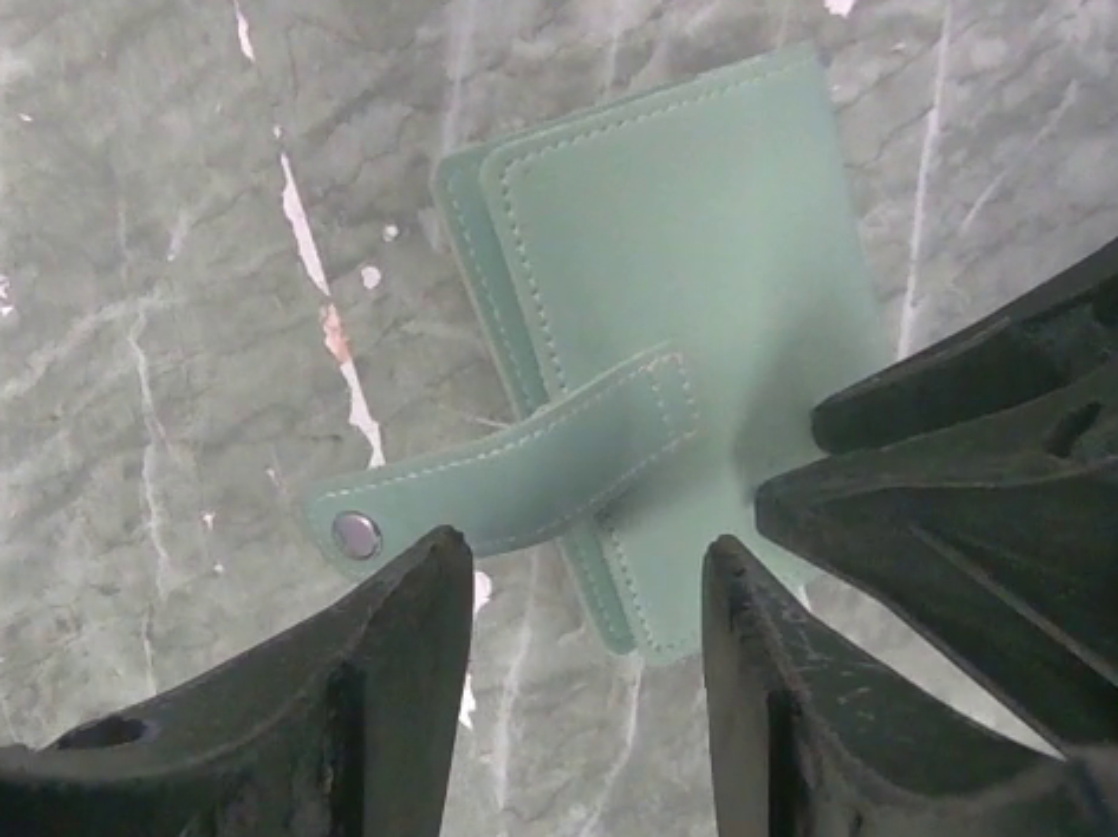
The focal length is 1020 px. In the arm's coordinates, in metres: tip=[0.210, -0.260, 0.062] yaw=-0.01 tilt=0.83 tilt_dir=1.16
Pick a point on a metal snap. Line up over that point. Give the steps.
Metal snap: at (358, 537)
Where the gripper would land: (518, 503)
Offset right in the image ~ -0.026 m
Offset up in the image ~ -0.007 m
Image right, in the arm's axes = (cos(yaw), sin(yaw)) = (cos(-0.01), sin(-0.01)) = (1.000, -0.010)
Image up, in the arm's axes = (-sin(yaw), cos(yaw)) = (0.010, 1.000)
Move = offset right * image right + offset up * image up = -0.026 * (1.000, -0.010) + (-0.007) * (0.010, 1.000) = (-0.026, -0.007) m
Target = tip + move = (0.210, -0.260) + (-0.026, -0.007) = (0.184, -0.267) m
Distance to move = sqrt((-0.026)**2 + (-0.007)**2) = 0.027 m
Lined up before moving (within 0.02 m)? 0.027 >= 0.02, so no
